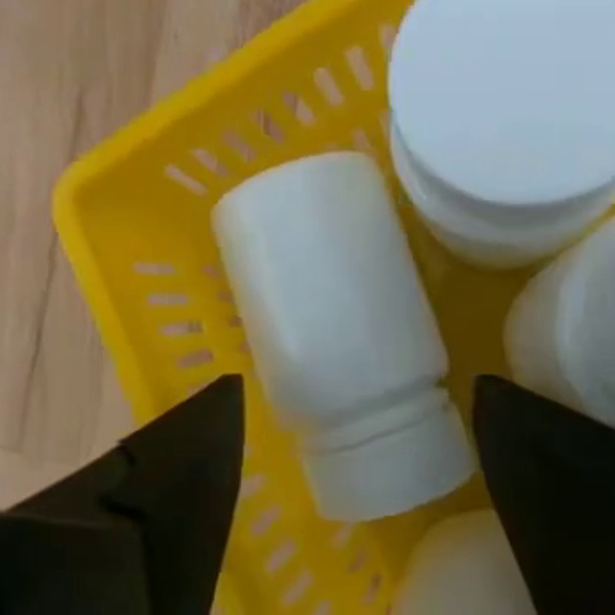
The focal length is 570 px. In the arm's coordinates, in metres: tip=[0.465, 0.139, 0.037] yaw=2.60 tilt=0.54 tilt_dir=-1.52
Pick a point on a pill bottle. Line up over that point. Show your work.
Pill bottle: at (344, 339)
Spot straight below the gripper: (358, 398)
Error right in the image ≈ -0.002 m
Error up in the image ≈ 0.011 m
Image right, in the arm's axes = (cos(yaw), sin(yaw)) = (cos(2.60), sin(2.60)) = (-0.857, 0.516)
Image up, in the arm's axes = (-sin(yaw), cos(yaw)) = (-0.516, -0.857)
Move = error right × image right + error up × image up = -0.002 × (-0.857, 0.516) + 0.011 × (-0.516, -0.857) = (-0.004, -0.010) m
New position = tip + move = (0.465, 0.139) + (-0.004, -0.010) = (0.461, 0.129) m
Distance to move = √((-0.004)² + (-0.010)²) = 0.011 m
Already lined up (within 0.02 m)? 0.011 < 0.02, so yes
